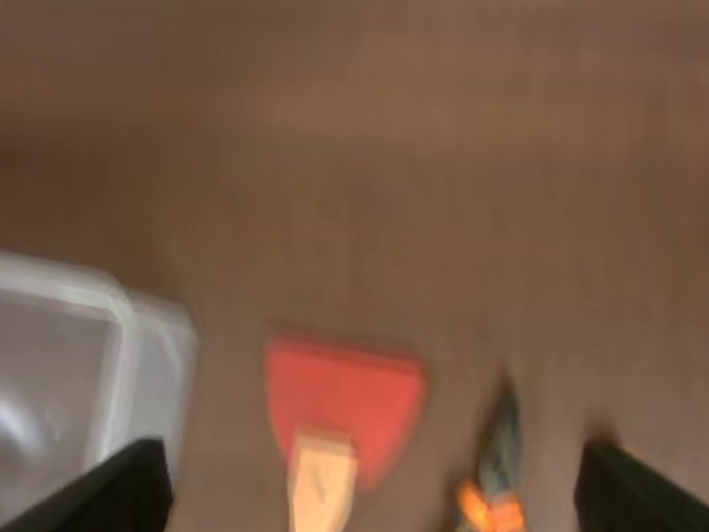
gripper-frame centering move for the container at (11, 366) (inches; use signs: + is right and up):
(-9.6, -5.8)
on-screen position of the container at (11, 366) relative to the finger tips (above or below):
above
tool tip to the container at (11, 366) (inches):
14.6
